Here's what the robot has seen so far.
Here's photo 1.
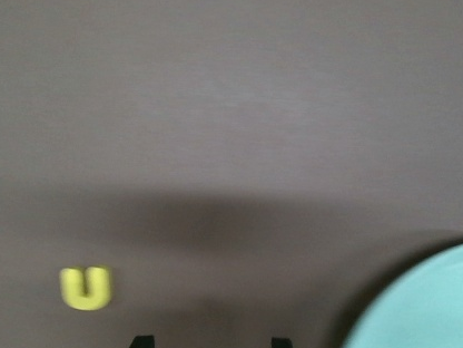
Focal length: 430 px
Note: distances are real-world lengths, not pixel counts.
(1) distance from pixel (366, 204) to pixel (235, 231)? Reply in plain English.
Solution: Best guess: 76 mm.
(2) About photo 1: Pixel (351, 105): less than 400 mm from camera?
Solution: yes
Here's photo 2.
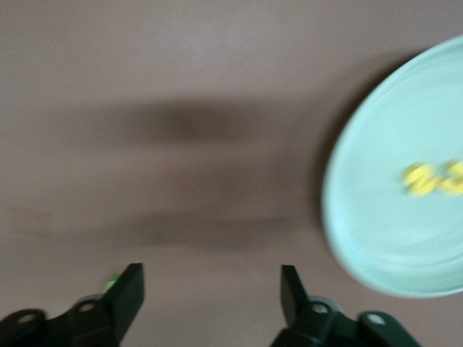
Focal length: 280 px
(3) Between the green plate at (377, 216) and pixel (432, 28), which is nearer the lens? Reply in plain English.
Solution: Pixel (432, 28) is nearer.
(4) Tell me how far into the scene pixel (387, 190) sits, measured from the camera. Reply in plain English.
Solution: The depth is 220 mm.
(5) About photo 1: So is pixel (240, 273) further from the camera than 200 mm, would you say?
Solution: yes
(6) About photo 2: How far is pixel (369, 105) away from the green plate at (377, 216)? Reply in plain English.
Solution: It comes to 96 mm.
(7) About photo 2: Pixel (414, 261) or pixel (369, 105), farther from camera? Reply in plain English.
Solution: Probably pixel (414, 261).
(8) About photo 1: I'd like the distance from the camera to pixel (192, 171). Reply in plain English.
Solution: Maybe 244 mm.
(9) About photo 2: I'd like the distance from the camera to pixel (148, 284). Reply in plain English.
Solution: Roughly 241 mm from the viewpoint.
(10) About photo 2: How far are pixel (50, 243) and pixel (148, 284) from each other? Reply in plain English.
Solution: About 86 mm.
